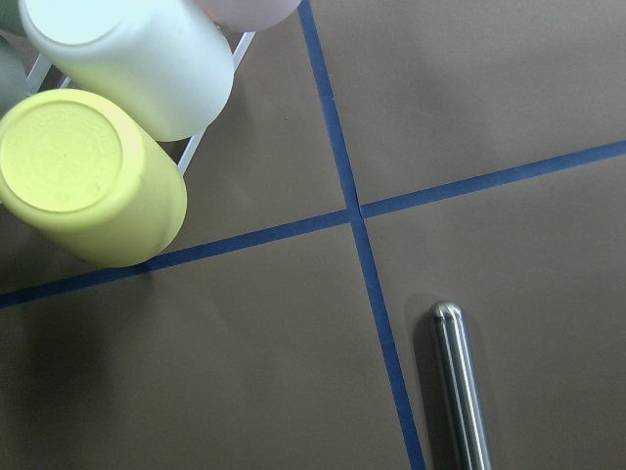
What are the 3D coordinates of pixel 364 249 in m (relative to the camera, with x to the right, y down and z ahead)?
(0.036, 0.008, 0.322)

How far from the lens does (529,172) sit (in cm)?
31.8

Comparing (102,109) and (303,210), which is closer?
(102,109)

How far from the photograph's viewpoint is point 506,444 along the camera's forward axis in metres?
0.314

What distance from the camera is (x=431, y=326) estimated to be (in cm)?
31.5

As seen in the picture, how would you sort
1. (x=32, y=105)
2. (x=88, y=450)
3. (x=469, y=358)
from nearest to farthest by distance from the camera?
1. (x=32, y=105)
2. (x=469, y=358)
3. (x=88, y=450)

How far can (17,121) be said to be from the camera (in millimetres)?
170

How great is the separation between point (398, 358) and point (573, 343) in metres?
0.121

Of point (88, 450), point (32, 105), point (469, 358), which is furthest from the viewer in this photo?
point (88, 450)

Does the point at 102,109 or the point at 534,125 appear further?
the point at 534,125

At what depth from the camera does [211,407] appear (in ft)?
1.061

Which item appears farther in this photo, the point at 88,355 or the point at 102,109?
the point at 88,355

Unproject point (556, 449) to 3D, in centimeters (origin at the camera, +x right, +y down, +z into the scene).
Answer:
(16.7, 14.6, 31.2)

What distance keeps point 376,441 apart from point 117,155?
254 mm

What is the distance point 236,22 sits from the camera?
0.812 feet

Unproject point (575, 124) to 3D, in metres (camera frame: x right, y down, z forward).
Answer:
(0.183, -0.079, 0.318)

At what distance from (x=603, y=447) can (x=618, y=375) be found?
0.167 feet

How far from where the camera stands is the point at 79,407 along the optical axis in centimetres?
32.7

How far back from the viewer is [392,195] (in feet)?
1.056

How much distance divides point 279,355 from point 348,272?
77 millimetres

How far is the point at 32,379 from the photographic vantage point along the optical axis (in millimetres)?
329

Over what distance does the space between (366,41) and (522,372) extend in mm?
257

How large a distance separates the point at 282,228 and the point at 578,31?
25.1cm
